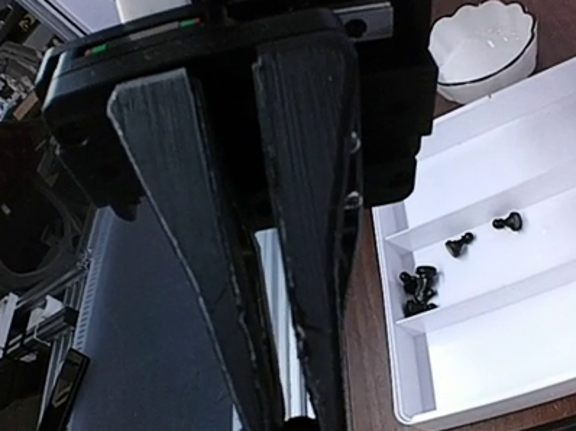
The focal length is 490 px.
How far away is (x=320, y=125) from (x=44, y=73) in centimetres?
7.4

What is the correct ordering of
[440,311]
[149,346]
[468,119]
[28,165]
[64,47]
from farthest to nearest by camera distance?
[28,165], [149,346], [468,119], [440,311], [64,47]

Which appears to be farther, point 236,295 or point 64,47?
point 64,47

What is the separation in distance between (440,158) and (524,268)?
0.152m

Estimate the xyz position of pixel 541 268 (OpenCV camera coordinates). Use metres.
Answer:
(0.193, 0.038, 0.339)

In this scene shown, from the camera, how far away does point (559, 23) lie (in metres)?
0.459

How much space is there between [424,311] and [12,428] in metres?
0.902

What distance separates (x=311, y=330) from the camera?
3.26 inches

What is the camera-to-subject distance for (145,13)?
0.388 feet

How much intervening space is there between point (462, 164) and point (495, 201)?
0.253ft

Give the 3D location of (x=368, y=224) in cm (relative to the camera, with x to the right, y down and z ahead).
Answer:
(7.9, 0.9, 48.0)

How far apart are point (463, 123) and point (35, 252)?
136.5 cm

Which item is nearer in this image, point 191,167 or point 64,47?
point 191,167

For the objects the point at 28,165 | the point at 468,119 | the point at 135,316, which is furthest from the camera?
the point at 28,165

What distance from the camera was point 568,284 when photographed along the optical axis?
1.043 feet

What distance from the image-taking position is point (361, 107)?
13.4 centimetres

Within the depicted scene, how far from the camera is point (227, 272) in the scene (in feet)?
0.280

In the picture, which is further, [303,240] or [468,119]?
[468,119]

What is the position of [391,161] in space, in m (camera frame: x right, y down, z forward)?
(0.030, -0.016, 0.140)

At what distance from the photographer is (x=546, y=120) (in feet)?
1.331

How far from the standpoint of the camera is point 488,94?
442mm

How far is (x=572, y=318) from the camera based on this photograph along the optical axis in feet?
0.995

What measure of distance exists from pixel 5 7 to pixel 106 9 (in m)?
0.227
